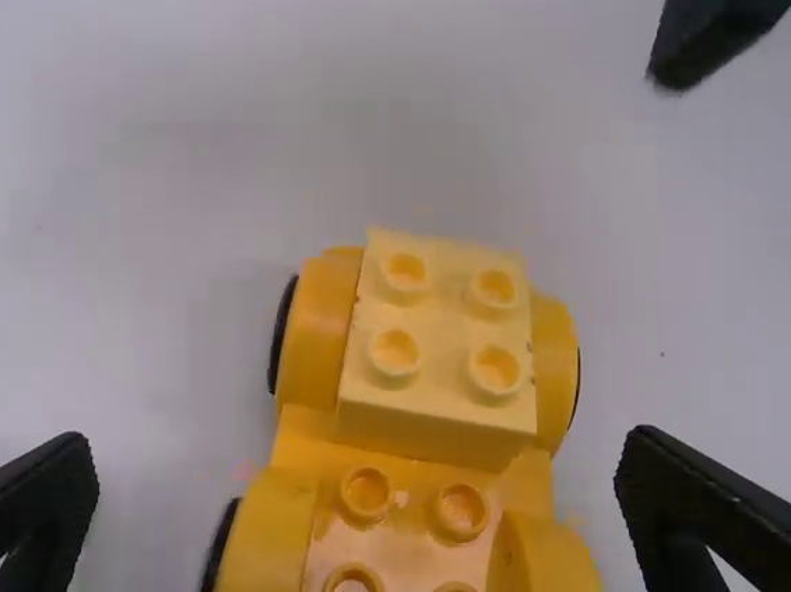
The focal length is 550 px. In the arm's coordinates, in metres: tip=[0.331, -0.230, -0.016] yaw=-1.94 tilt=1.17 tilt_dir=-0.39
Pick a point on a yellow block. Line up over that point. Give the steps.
Yellow block: pixel (438, 388)
Where the gripper would land: (358, 460)
Gap right in the image ≈ 0.012 m
Gap up in the image ≈ 0.006 m
Image right, in the arm's axes = (cos(yaw), sin(yaw)) = (cos(-1.94), sin(-1.94)) = (-0.361, -0.933)
Image up, in the arm's axes = (-sin(yaw), cos(yaw)) = (0.933, -0.361)
Move = gap right * image right + gap up * image up = 0.012 * (-0.361, -0.933) + 0.006 * (0.933, -0.361) = (0.001, -0.013) m
Goal = tip + move = (0.331, -0.230) + (0.001, -0.013) = (0.332, -0.243) m
Length of the move = sqrt(0.001^2 + (-0.013)^2) = 0.013 m
Lined up to begin with (within 0.02 m)? 0.013 < 0.02, so yes
